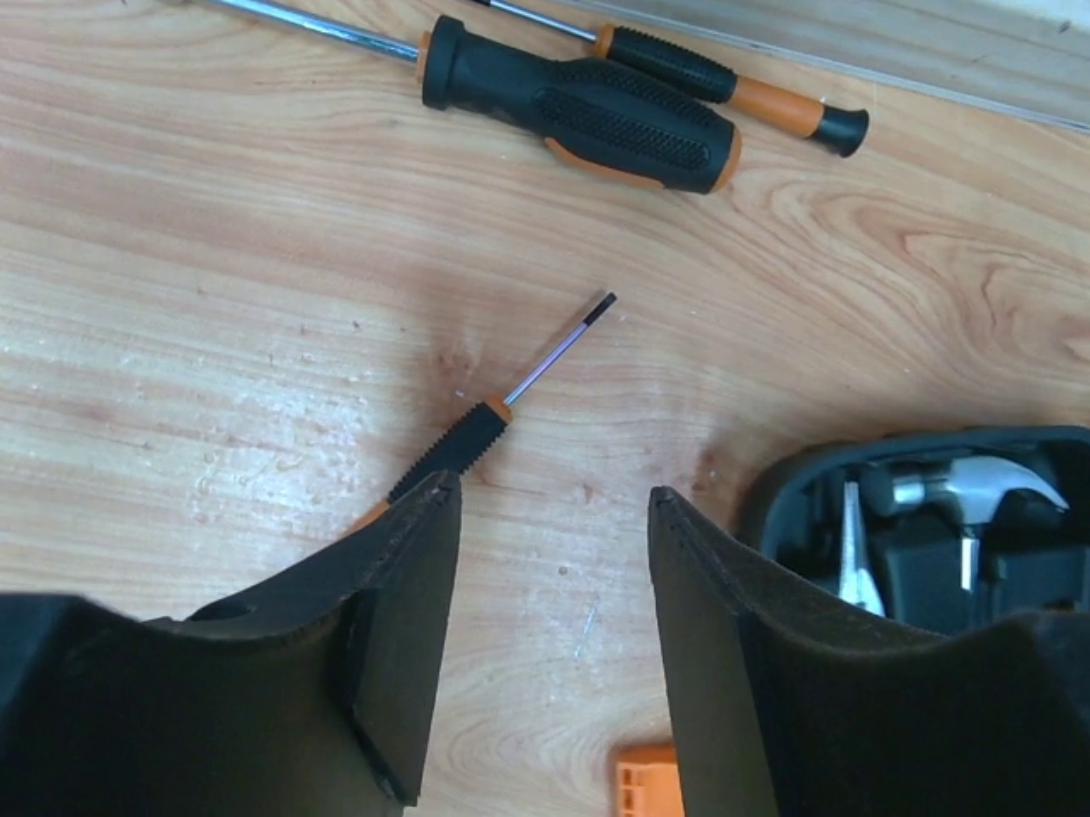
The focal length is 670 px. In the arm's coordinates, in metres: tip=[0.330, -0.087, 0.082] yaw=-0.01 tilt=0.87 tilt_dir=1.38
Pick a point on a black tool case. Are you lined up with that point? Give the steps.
Black tool case: pixel (1034, 545)
Spot straight below the gripper: (509, 465)
Error right in the image ≈ 0.175 m
Error up in the image ≈ -0.022 m
Image right, in the arm's axes = (cos(yaw), sin(yaw)) = (cos(-0.01), sin(-0.01)) = (1.000, -0.010)
Image up, in the arm's axes = (-sin(yaw), cos(yaw)) = (0.010, 1.000)
Move = error right × image right + error up × image up = 0.175 × (1.000, -0.010) + (-0.022) × (0.010, 1.000) = (0.175, -0.024) m
Goal = tip + move = (0.330, -0.087) + (0.175, -0.024) = (0.505, -0.111) m
Length of the move = √(0.175² + (-0.024)²) = 0.177 m
Lined up (within 0.02 m)? 0.177 ≥ 0.02, so no
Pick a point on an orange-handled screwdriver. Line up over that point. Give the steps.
Orange-handled screwdriver: pixel (838, 128)
Spot straight below the gripper: (509, 465)
Error right in the image ≈ 0.104 m
Error up in the image ≈ 0.115 m
Image right, in the arm's axes = (cos(yaw), sin(yaw)) = (cos(-0.01), sin(-0.01)) = (1.000, -0.010)
Image up, in the arm's axes = (-sin(yaw), cos(yaw)) = (0.010, 1.000)
Move = error right × image right + error up × image up = 0.104 × (1.000, -0.010) + 0.115 × (0.010, 1.000) = (0.105, 0.114) m
Goal = tip + move = (0.330, -0.087) + (0.105, 0.114) = (0.435, 0.027) m
Length of the move = √(0.105² + 0.114²) = 0.155 m
Lined up to begin with (within 0.02 m)? 0.155 ≥ 0.02, so no
